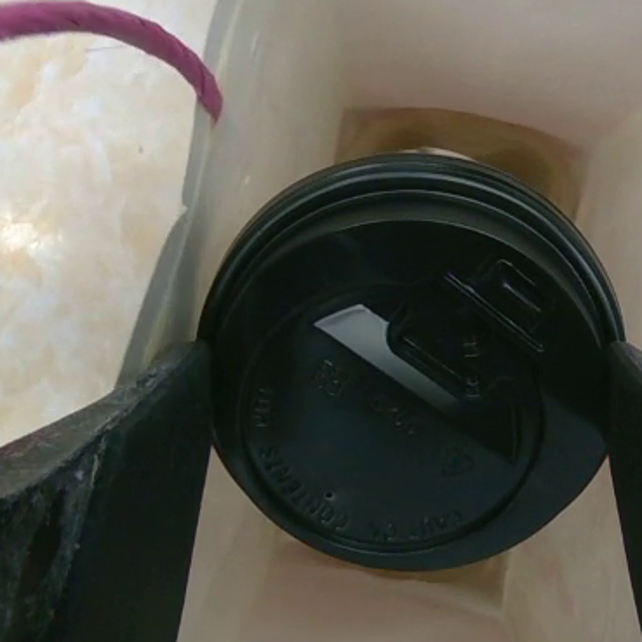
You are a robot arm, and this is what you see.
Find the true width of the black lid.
7.6 cm.
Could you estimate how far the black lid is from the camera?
13.7 cm.
